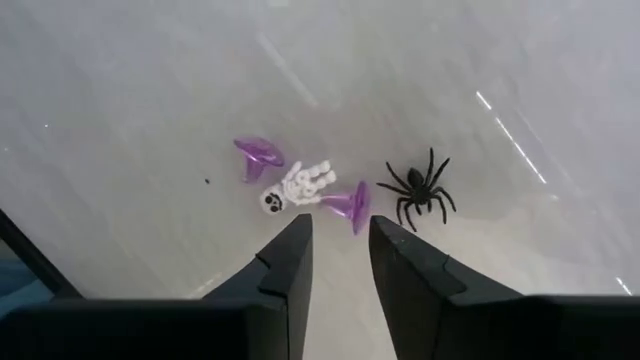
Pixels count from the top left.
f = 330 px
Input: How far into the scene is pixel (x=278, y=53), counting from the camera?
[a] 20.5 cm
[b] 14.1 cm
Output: [b] 14.1 cm
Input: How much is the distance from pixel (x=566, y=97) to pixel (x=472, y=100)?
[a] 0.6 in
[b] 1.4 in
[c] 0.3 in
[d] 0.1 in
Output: [b] 1.4 in
